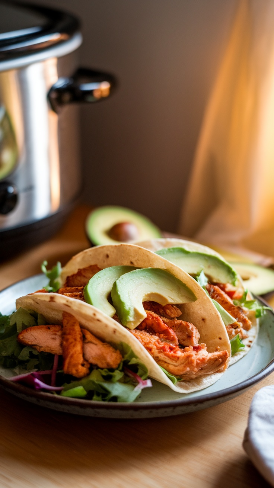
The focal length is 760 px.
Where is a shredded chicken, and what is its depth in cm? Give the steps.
Location: (182, 357)
Endpoints: (131, 331), (225, 368)
Size in the image = sqrt((225 - 131)^2 + (368 - 331)^2) = 101 px
Physical size: about 7.4 cm
Depth = focal length * physical size / size in the image = 760 * 7.4 / 101 = 55.7 cm
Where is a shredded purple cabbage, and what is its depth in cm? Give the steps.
Location: (36, 381)
Endpoints: (9, 378), (62, 386)
Size in the image = sqrt((62 - 9)^2 + (386 - 378)^2) = 54 px
Physical size: about 3.9 cm
Depth = focal length * physical size / size in the image = 760 * 3.9 / 54 = 54.9 cm
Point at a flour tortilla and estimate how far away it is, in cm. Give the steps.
Location: (105, 334)
Endpoints: (26, 295), (205, 386)
Size in the image = sqrt((205 - 26)^2 + (386 - 295)^2) = 201 px
Physical size: about 14.5 cm
Depth = focal length * physical size / size in the image = 760 * 14.5 / 201 = 54.8 cm
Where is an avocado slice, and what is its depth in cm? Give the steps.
Location: (145, 291)
Endpoints: (112, 302), (185, 284)
Size in the image = sqrt((185 - 112)^2 + (302 - 284)^2) = 75 px
Physical size: about 5.8 cm
Depth = focal length * physical size / size in the image = 760 * 5.8 / 75 = 58.8 cm
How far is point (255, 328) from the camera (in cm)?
66.2
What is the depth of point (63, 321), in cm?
56.6
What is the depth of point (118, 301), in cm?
56.6
